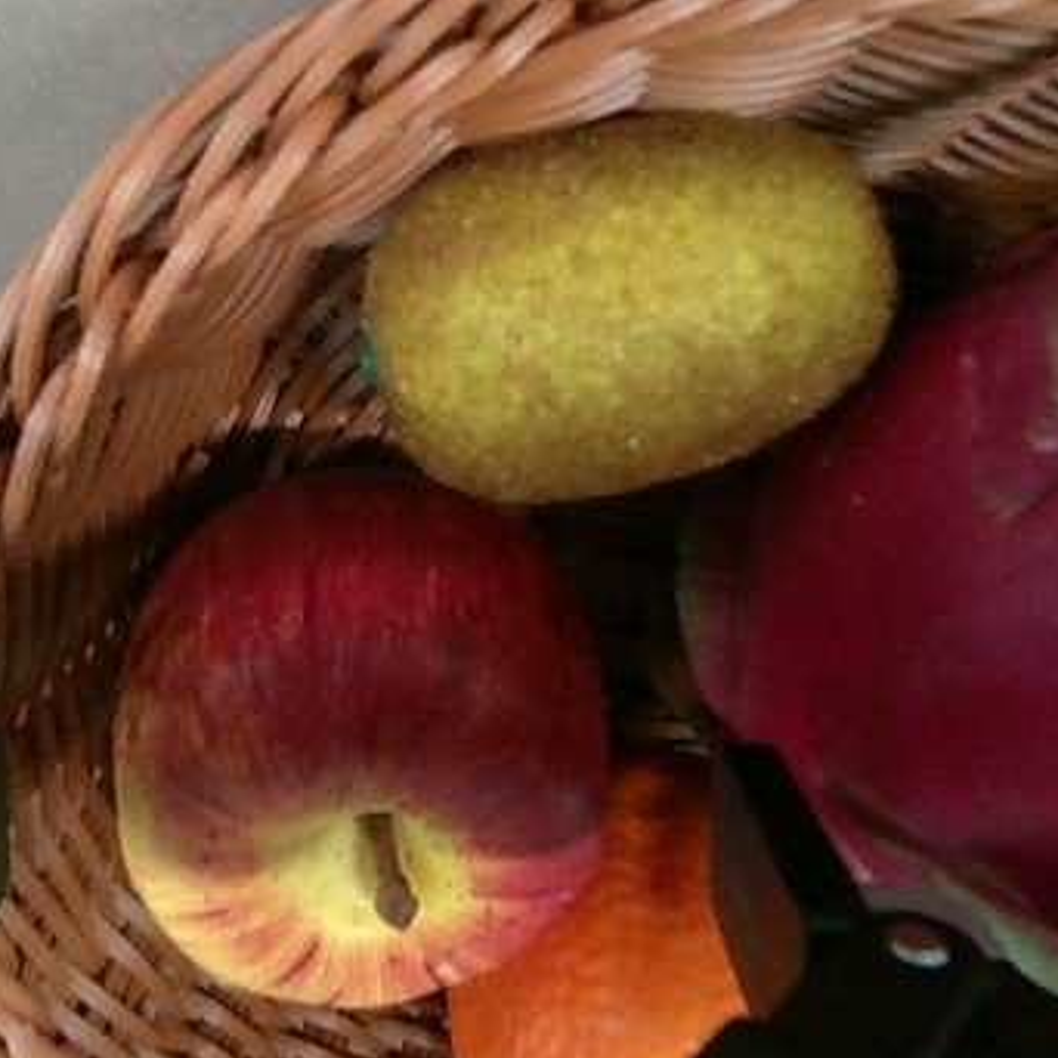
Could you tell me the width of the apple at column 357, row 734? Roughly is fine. 6cm
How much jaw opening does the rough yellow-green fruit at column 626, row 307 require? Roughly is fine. 4cm
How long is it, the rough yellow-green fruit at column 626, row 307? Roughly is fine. 7cm
